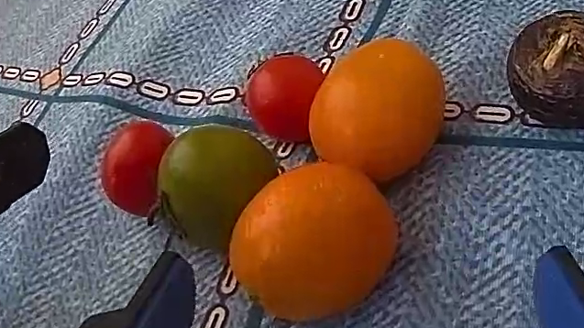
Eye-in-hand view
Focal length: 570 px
Q: For the orange at (x=315, y=238) to reach the red tomato at (x=132, y=155), which vertical direction in the image does it need to move?
A: up
Q: Is the width of the orange at (x=315, y=238) over 90 millimetres?
A: no
Q: In the picture, is the orange at (x=315, y=238) further left or further right than the red tomato at (x=132, y=155)?
A: right
